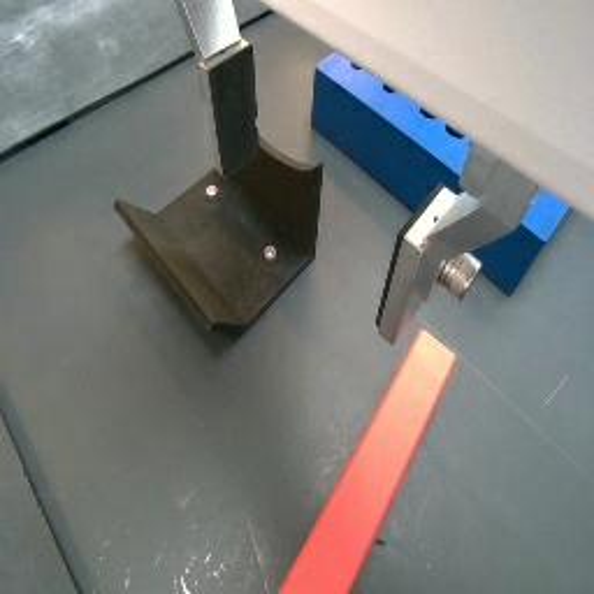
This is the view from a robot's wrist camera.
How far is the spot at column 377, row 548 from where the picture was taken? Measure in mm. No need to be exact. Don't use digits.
two hundred nine millimetres
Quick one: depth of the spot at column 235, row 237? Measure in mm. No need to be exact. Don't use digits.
three hundred three millimetres
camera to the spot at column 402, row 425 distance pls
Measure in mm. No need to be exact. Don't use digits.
two hundred millimetres
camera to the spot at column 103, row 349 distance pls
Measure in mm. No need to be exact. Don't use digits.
two hundred sixty-two millimetres
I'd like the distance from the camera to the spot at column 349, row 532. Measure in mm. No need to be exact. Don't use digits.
one hundred seventy-six millimetres
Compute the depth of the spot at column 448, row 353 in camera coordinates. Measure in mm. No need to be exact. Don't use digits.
two hundred twenty millimetres
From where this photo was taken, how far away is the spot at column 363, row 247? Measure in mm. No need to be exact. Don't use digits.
three hundred eleven millimetres
